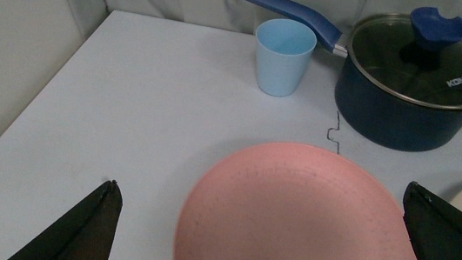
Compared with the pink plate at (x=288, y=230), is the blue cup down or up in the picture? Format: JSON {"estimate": "up"}
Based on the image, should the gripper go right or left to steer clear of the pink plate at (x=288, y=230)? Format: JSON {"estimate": "left"}
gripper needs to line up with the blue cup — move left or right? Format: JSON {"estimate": "right"}
